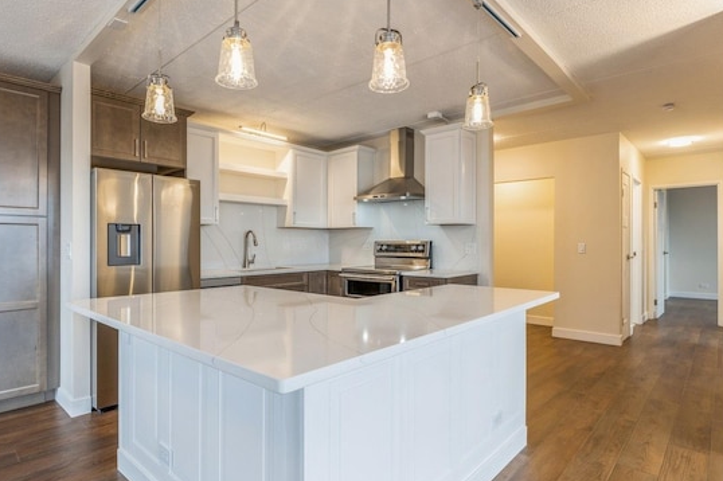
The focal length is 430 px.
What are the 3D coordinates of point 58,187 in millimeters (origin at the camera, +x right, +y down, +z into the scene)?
(-2196, -385, 3050)

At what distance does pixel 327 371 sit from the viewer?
1.03 metres

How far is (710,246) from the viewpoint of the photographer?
334 inches

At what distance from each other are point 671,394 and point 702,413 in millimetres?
360

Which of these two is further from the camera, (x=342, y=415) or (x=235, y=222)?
(x=235, y=222)

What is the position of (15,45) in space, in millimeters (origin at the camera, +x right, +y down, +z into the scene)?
(-2107, -1191, 2543)

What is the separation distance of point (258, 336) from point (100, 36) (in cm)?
215

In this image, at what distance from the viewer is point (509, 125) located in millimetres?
4538

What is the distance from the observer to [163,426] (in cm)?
183

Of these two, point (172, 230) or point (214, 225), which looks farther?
point (214, 225)

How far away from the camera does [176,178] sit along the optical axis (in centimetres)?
342

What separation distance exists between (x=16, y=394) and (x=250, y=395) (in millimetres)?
2517

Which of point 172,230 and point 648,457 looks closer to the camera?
point 648,457

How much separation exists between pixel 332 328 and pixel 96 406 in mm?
2407

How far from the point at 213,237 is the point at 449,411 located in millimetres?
3309

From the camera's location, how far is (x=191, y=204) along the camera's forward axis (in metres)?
3.41

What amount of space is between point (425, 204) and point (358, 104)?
1269mm

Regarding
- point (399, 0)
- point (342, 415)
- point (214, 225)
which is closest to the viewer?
point (342, 415)

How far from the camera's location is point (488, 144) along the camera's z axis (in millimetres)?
4186

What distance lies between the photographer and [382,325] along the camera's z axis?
4.92 ft

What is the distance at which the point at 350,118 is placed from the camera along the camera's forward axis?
14.2 ft

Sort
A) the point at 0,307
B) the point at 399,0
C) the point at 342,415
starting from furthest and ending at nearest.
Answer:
the point at 0,307 > the point at 399,0 > the point at 342,415

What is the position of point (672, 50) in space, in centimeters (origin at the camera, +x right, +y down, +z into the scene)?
(195, -119, 273)
